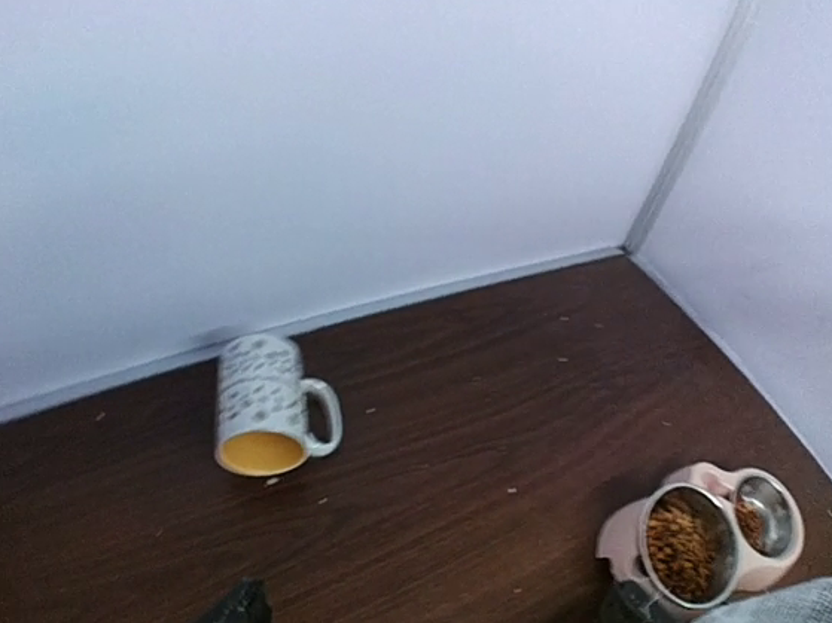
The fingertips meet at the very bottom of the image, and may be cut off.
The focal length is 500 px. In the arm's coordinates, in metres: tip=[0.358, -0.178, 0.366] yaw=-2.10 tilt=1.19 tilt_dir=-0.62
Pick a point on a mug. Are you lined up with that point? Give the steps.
Mug: pixel (276, 388)
Spot straight below the gripper: below the image
Error right in the image: about -0.095 m
Error up in the image: about 0.255 m
Image right, in the arm's axes = (cos(yaw), sin(yaw)) = (cos(-2.10), sin(-2.10)) = (-0.505, -0.863)
Image up, in the arm's axes = (-sin(yaw), cos(yaw)) = (0.863, -0.505)
Move = error right * image right + error up * image up = -0.095 * (-0.505, -0.863) + 0.255 * (0.863, -0.505) = (0.268, -0.047) m
New position = tip + move = (0.358, -0.178) + (0.268, -0.047) = (0.626, -0.225) m
Length of the move = sqrt(0.268^2 + (-0.047)^2) = 0.272 m
Lined up (within 0.02 m)? 0.272 >= 0.02, so no
